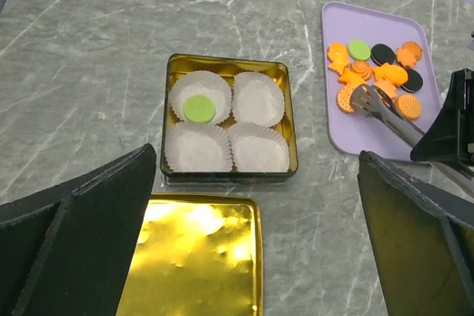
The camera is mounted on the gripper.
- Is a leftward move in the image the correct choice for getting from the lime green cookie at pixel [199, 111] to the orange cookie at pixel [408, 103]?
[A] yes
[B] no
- B
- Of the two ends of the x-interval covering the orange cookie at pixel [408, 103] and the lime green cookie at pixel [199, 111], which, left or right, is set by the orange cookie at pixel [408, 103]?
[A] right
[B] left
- A
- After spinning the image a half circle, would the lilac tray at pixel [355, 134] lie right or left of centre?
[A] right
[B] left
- B
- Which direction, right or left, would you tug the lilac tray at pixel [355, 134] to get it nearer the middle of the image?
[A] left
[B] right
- A
